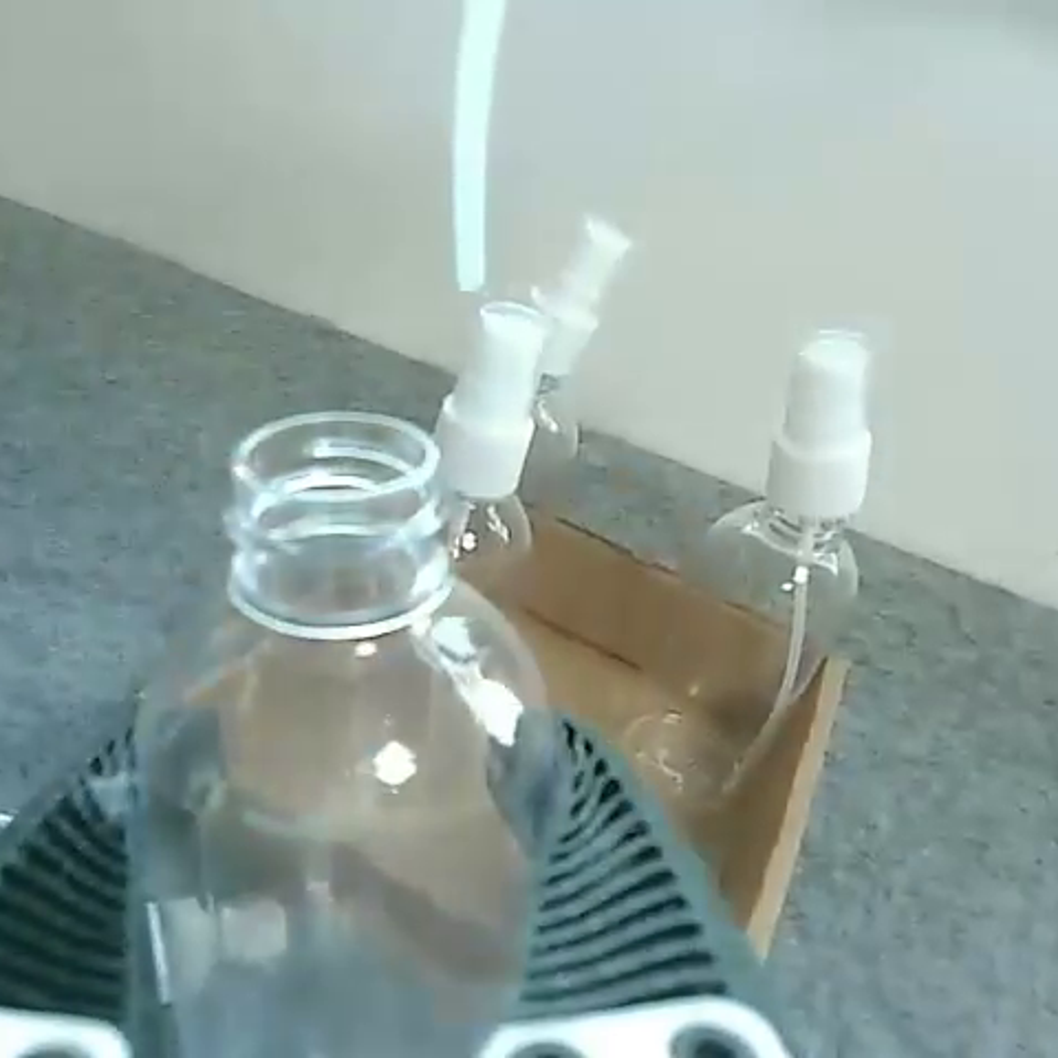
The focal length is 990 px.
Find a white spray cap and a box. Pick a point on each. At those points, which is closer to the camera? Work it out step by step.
White spray cap: pixel (816, 479), depth ~ 23.6 cm
Box: pixel (596, 611), depth ~ 34.1 cm
Comparison: 23.6 < 34.1
Answer: white spray cap
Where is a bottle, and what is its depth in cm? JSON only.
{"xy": [351, 754], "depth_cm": 9.8}
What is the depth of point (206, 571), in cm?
34.5
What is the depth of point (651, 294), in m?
0.442
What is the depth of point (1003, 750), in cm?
34.7
